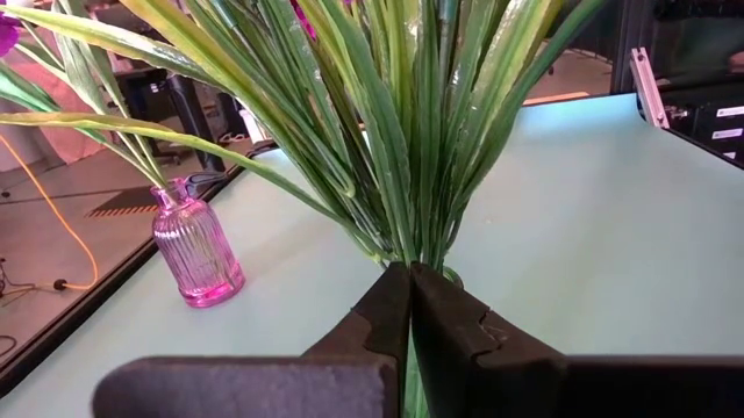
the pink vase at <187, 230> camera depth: 352 millimeters.
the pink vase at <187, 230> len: 123 millimeters.
